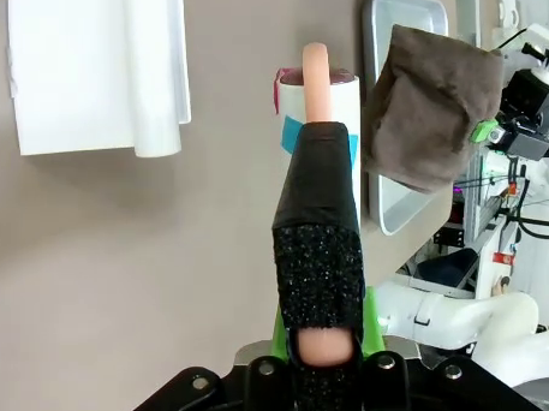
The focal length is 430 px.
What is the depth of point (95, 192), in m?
0.288
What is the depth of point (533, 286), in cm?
343.6
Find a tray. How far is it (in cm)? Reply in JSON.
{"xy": [394, 204], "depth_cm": 68.2}
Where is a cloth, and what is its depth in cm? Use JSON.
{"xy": [440, 85], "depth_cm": 37.7}
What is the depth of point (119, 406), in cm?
32.3
